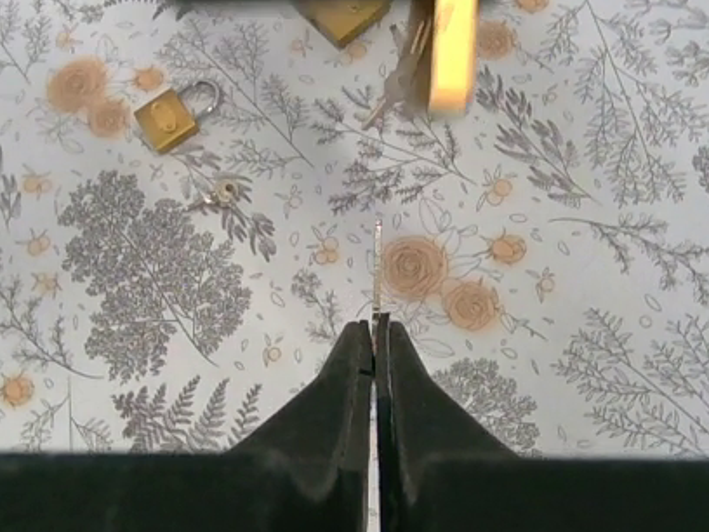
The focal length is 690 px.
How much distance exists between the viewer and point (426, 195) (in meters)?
0.407

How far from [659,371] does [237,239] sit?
252mm

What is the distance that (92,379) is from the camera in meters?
0.412

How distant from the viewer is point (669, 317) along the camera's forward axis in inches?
14.05

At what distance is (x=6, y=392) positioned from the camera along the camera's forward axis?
1.382 feet

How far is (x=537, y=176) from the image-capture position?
1.302ft

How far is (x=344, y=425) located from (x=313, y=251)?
0.323 m

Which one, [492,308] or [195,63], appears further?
[195,63]

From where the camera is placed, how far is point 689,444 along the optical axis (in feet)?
1.102

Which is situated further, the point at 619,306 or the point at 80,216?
the point at 80,216

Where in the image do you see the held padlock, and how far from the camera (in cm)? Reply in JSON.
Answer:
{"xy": [449, 30], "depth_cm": 12.3}

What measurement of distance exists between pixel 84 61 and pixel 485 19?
285 millimetres

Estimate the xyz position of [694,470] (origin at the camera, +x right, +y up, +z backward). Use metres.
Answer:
(0.017, -0.010, -0.034)

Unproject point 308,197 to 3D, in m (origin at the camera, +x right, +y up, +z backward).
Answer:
(-0.028, 0.042, -0.422)

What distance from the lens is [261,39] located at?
0.468 metres

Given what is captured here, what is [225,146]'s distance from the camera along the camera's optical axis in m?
0.446

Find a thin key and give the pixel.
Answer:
(376, 270)

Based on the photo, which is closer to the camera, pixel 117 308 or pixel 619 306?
pixel 619 306

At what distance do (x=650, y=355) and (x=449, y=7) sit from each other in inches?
11.25
